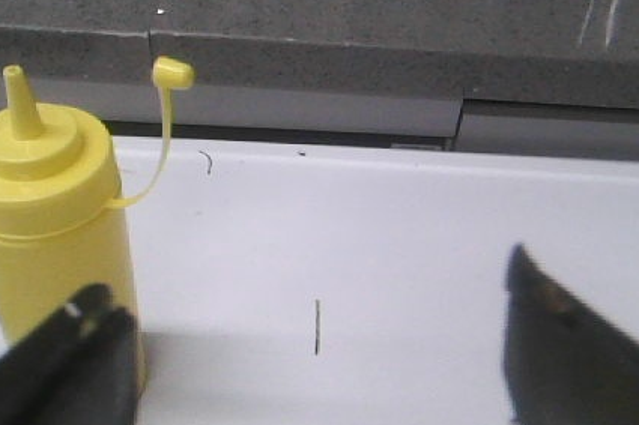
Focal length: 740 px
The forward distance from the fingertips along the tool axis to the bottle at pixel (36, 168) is 16 cm.
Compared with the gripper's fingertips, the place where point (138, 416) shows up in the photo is lower.
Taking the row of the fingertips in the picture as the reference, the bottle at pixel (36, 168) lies above it.
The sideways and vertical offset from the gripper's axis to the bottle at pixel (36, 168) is 10 cm to the left and 4 cm down.
